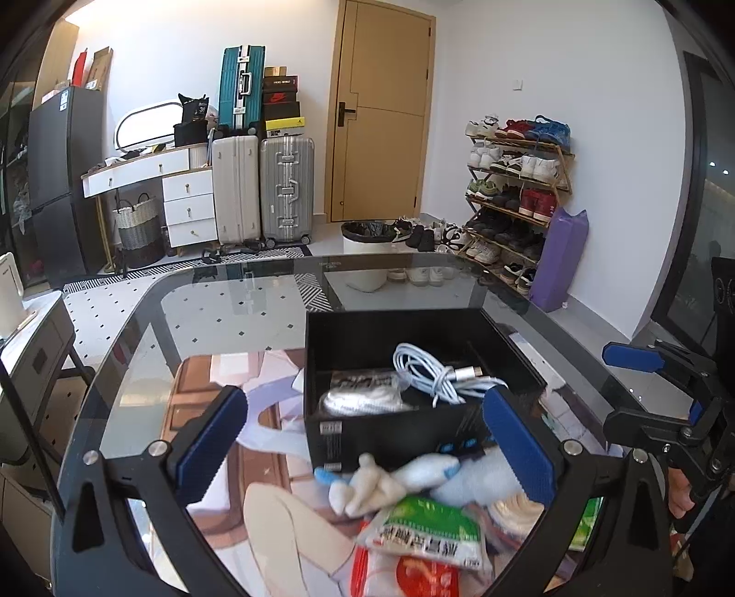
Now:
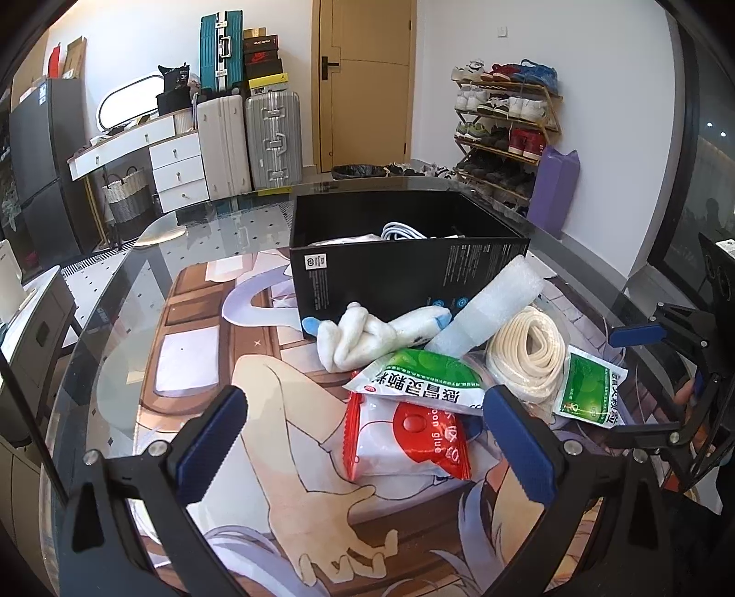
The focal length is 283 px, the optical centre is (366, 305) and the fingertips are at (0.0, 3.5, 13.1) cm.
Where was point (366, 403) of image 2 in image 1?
[374, 553]
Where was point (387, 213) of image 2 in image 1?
[399, 328]
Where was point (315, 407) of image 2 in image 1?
[325, 542]
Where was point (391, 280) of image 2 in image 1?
[403, 429]
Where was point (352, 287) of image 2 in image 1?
[364, 434]
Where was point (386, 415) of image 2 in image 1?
[390, 564]
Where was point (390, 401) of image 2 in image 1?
[396, 555]
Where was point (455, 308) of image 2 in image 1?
[463, 450]
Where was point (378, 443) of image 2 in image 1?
[383, 587]
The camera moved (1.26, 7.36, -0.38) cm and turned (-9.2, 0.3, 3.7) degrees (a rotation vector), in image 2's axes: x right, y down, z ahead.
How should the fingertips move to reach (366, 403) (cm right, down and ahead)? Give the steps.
Match in image 1: (374, 553)
Lens distortion: too large to triangulate
Estimated depth ≈ 14.5 cm
Right of the camera ≈ 0.0 cm
Down from the camera ≈ 5.2 cm
From the fingertips = (right, down, depth) − fingertips = (0.0, 5.2, 14.5) − (0.0, 3.5, 13.1) = (0.0, 1.7, 1.4) cm
Between the fingers? no
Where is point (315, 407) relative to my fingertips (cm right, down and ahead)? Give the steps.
Match in image 1: (325, 542)
Lens distortion: too large to triangulate
Estimated depth ≈ 16.5 cm
Right of the camera ≈ -3.1 cm
Down from the camera ≈ 6.3 cm
From the fingertips = (right, down, depth) − fingertips = (-3.1, 6.3, 16.5) − (0.0, 3.5, 13.1) = (-3.1, 2.8, 3.4) cm
Between the fingers? no
